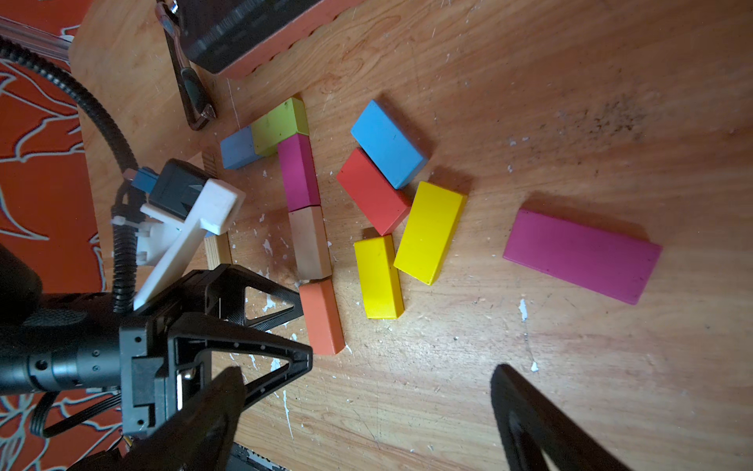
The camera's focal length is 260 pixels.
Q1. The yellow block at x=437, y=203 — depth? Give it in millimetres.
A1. 172 mm

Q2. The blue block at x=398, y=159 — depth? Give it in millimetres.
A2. 186 mm

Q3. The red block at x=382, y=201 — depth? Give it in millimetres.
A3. 194 mm

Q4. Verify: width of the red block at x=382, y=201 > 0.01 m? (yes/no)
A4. yes

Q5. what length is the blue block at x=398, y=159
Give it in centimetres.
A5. 6.1 cm

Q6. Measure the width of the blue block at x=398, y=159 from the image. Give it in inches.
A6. 1.1 in

